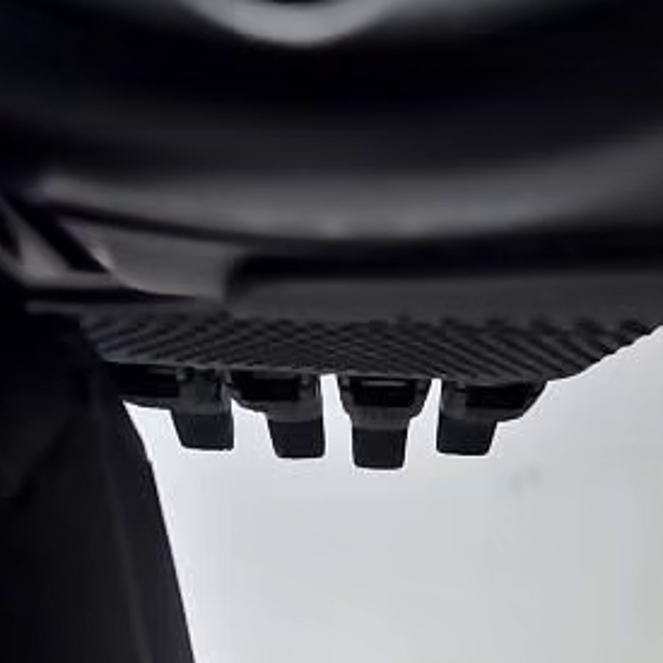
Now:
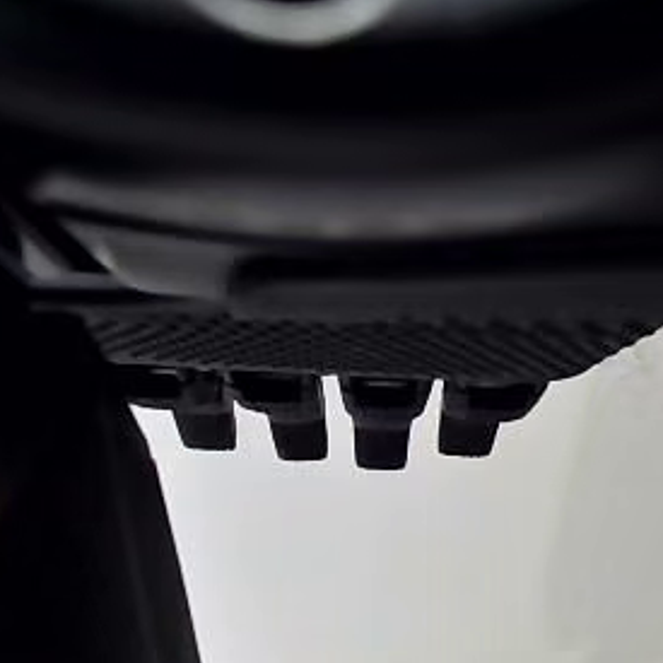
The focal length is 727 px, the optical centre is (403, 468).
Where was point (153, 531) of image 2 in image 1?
on the gripper
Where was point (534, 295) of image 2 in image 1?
on the gripper
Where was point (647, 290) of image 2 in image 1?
on the gripper
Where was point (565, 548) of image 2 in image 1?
out of view
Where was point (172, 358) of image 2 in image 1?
on the gripper
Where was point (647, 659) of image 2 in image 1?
out of view
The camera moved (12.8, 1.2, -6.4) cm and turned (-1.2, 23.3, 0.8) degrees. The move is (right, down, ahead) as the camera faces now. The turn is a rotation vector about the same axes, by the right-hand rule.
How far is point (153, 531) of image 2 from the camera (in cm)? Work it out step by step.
Match in image 1: it moves with the camera, so can't triangulate
Estimated depth: about 6.7 cm
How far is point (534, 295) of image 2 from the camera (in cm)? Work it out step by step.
Match in image 1: it moves with the camera, so can't triangulate
Estimated depth: about 6.5 cm
